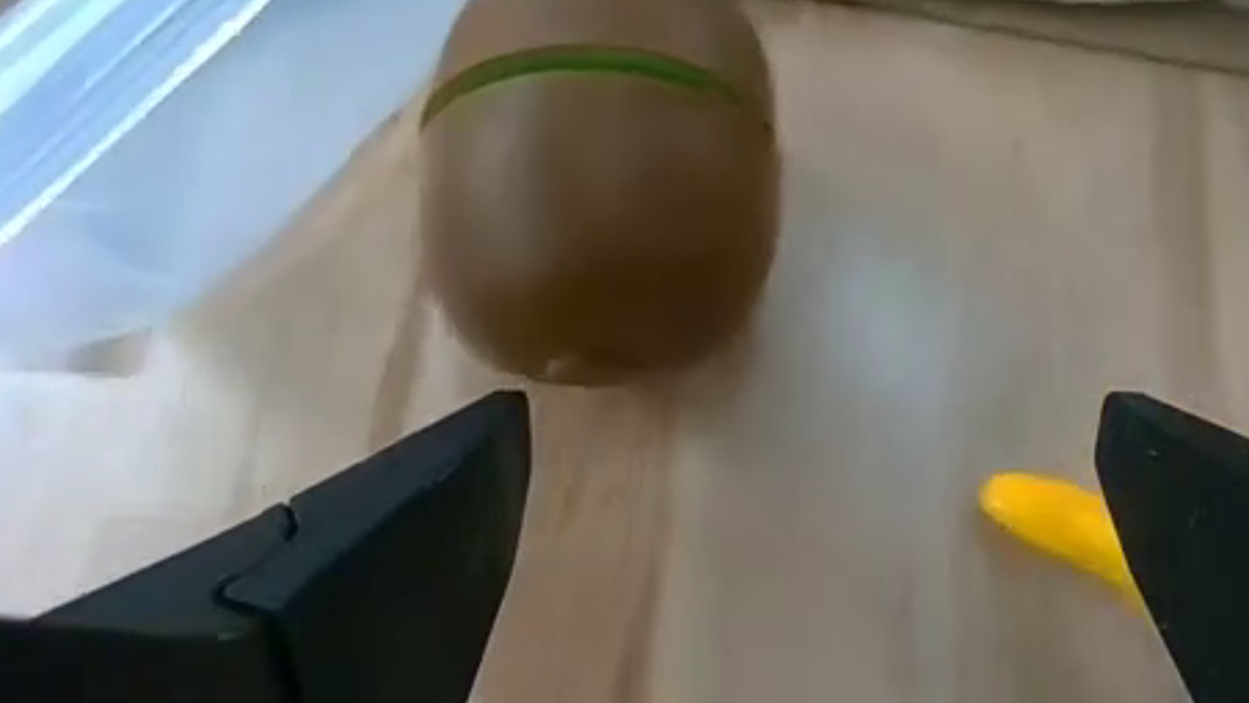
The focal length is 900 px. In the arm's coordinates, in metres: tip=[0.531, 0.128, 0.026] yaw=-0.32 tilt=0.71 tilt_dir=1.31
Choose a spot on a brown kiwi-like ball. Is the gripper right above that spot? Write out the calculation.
Brown kiwi-like ball: pixel (596, 119)
Going straight down, the gripper lands at: (827, 478)
Error right in the image ≈ -0.027 m
Error up in the image ≈ 0.032 m
Image right, in the arm's axes = (cos(yaw), sin(yaw)) = (cos(-0.32), sin(-0.32)) = (0.949, -0.315)
Image up, in the arm's axes = (-sin(yaw), cos(yaw)) = (0.315, 0.949)
Move = error right × image right + error up × image up = -0.027 × (0.949, -0.315) + 0.032 × (0.315, 0.949) = (-0.016, 0.039) m
Goal = tip + move = (0.531, 0.128) + (-0.016, 0.039) = (0.515, 0.167) m
Distance to move = √((-0.016)² + 0.039²) = 0.042 m
Lined up (within 0.02 m)? 0.042 ≥ 0.02, so no
